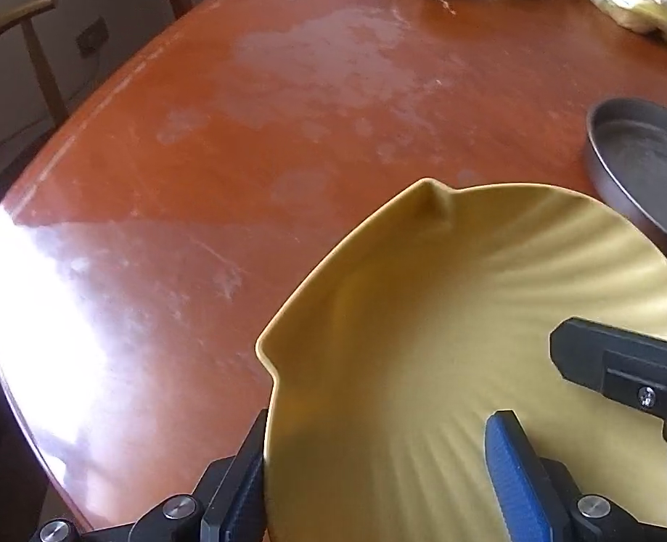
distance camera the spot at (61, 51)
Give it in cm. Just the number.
85.3

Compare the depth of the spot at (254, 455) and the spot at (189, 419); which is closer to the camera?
spot at (254, 455)

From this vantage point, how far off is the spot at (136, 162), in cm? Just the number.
21.0

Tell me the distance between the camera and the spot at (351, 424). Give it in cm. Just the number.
11.6

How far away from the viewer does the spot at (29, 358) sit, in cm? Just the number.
15.0

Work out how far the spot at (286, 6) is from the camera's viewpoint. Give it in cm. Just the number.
31.9

